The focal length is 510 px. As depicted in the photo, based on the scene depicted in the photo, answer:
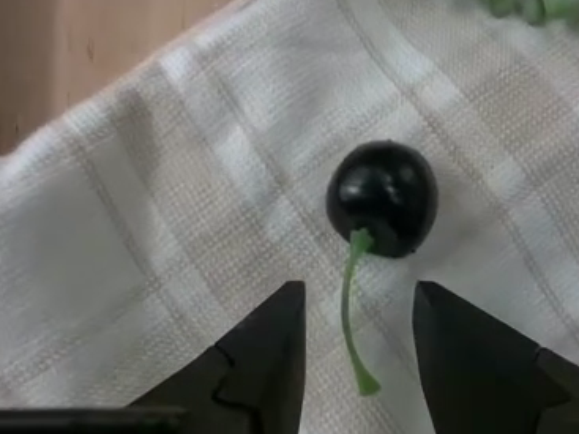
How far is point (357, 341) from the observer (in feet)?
0.388

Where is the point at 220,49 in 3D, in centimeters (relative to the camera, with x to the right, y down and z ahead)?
(-1.7, -4.2, 13.0)

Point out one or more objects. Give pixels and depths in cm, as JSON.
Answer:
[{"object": "dark cherry", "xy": [382, 199], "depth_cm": 10.5}]

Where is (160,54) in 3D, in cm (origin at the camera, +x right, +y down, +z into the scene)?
(-3.3, -4.2, 13.3)

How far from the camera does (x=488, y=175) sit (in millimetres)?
120

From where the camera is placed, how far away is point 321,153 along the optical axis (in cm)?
12.5

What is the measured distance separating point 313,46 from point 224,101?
0.026 meters

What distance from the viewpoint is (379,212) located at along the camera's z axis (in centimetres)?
10.5

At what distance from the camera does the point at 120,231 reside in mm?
121

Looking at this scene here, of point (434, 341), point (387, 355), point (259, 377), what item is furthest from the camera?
point (387, 355)

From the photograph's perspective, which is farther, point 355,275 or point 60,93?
point 60,93

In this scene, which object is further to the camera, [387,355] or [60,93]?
[60,93]

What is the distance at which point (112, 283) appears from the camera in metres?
0.119

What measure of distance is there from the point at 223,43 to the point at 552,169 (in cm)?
8.7

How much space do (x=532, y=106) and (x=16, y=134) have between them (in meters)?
0.137

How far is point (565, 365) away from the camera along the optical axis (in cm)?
6.7

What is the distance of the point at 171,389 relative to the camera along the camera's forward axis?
0.205ft

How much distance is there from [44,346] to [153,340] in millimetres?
22
